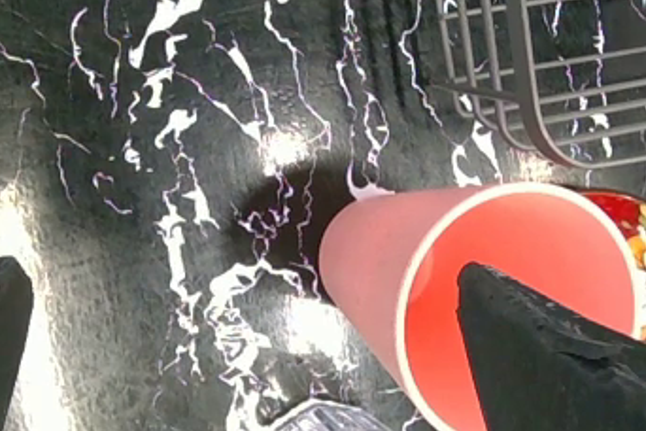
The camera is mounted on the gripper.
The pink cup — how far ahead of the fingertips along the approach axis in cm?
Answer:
5.9 cm
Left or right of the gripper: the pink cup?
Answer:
right
